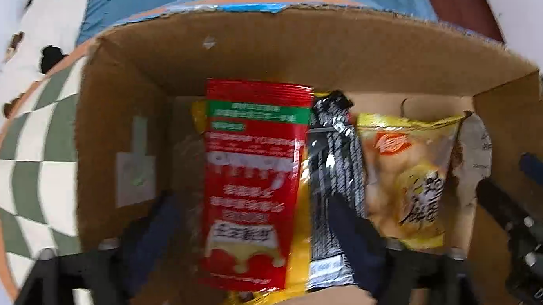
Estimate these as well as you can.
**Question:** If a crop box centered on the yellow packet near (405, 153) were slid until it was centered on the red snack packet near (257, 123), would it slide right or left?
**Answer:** Left.

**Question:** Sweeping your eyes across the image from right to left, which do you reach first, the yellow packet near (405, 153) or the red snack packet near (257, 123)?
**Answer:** The yellow packet.

